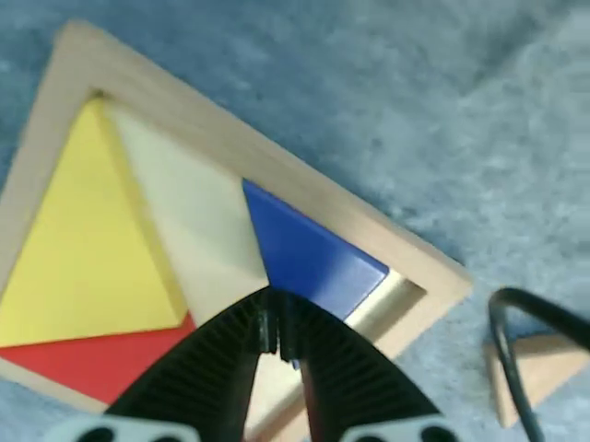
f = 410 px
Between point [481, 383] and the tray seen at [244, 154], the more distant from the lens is point [481, 383].
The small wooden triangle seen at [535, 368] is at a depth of 12.0 centimeters.
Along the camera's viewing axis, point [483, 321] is 12.1 centimeters out.
